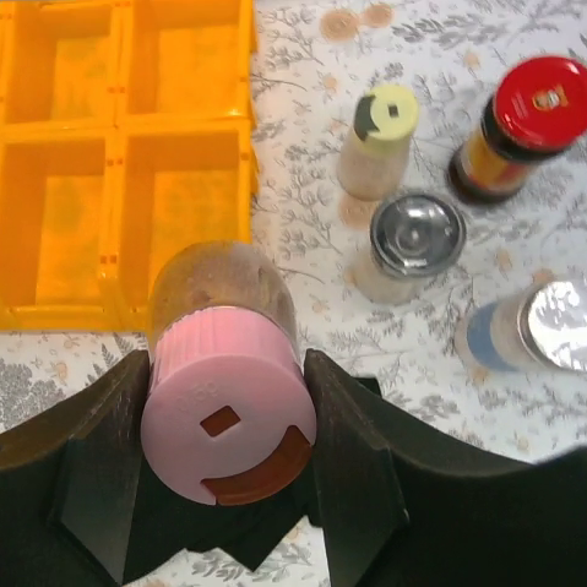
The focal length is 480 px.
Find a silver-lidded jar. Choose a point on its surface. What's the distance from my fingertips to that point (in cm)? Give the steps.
Where the fingertips would meet: pixel (228, 360), depth ≈ 14.9 cm
Silver-lidded jar: pixel (417, 231), depth ≈ 32.1 cm
Forward = object depth − fingertip depth = 32.1 − 14.9 = 17.2 cm
Right of the fingertips ≈ 12.4 cm
Down from the fingertips ≈ -6.4 cm
Total distance = √(forward² + right² + down²) = √(17.2² + 12.4² + (-6.4)²) = 22.1 cm
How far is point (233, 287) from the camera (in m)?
0.149
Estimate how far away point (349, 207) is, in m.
0.464
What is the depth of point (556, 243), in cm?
43.1
